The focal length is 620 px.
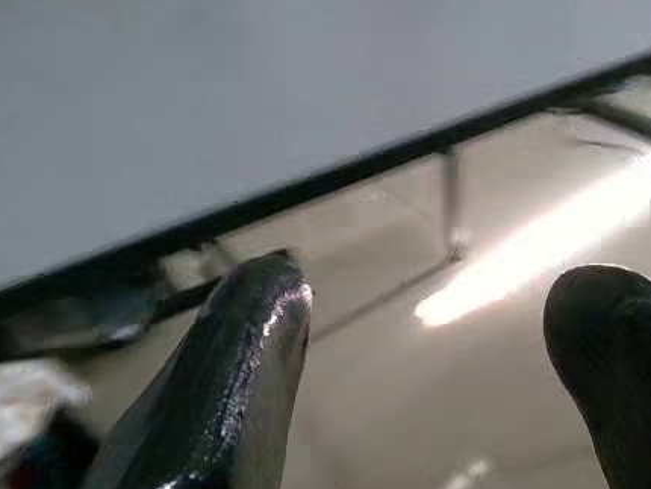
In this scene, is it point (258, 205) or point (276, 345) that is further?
point (258, 205)

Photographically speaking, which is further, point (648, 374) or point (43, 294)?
point (43, 294)

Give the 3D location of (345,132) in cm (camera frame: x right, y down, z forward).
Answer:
(1.1, -5.9, 32.4)

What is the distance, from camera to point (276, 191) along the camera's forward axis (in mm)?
295

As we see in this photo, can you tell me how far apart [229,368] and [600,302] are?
2.06 inches

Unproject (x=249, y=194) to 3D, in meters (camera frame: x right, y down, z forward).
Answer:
(-0.035, -0.023, 0.292)

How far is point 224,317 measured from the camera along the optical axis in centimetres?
7.7

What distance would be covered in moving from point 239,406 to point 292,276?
0.103ft

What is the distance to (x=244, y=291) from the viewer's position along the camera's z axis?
0.272 feet

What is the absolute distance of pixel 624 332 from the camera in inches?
2.99

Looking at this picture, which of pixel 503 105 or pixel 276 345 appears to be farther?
pixel 503 105

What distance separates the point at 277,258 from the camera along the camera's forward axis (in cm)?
9.6

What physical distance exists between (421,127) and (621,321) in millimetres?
251

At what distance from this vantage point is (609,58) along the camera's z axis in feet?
1.165

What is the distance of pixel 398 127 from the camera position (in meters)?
0.320

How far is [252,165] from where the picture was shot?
12.20 inches

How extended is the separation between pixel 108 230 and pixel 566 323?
0.765ft

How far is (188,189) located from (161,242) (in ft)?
0.102

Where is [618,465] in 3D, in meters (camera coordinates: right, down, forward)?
(0.038, 0.029, 0.077)

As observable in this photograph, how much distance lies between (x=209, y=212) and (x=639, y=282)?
0.743ft

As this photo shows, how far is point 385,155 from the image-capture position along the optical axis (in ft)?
1.019
